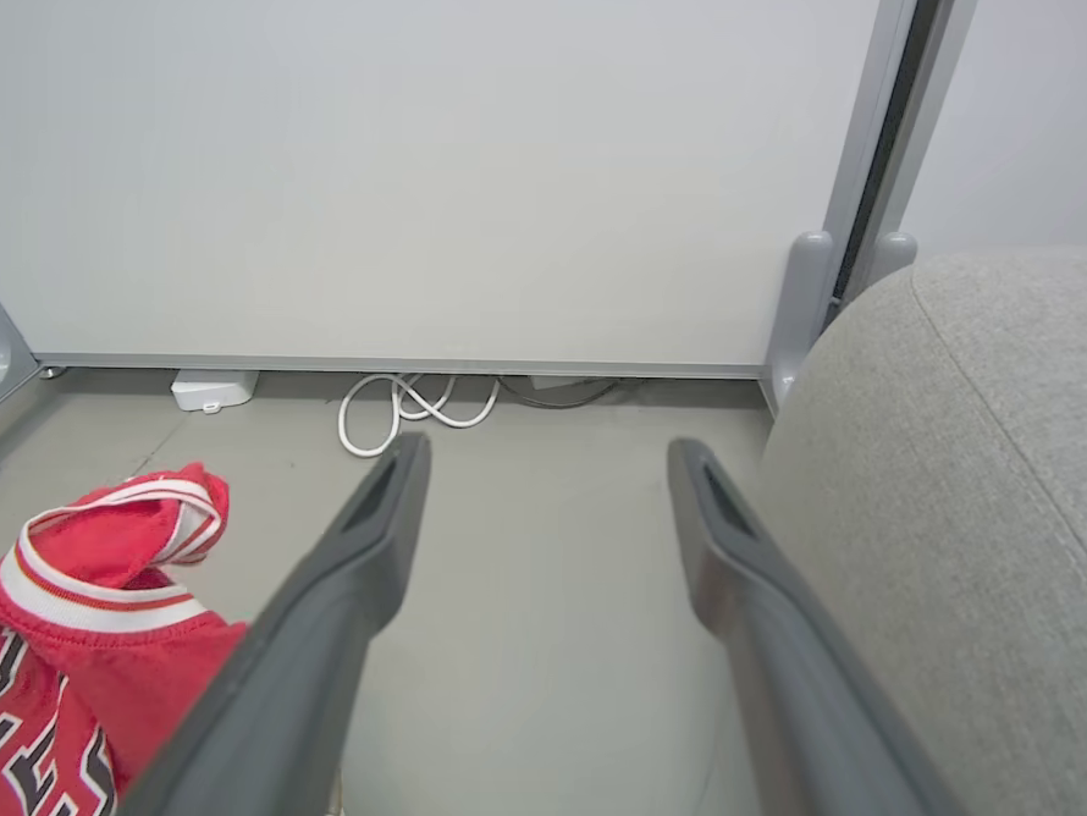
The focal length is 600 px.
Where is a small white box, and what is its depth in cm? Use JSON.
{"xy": [208, 391], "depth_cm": 77.4}
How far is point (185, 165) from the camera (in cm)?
58.5
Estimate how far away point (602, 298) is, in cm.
65.2
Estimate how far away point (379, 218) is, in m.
0.61
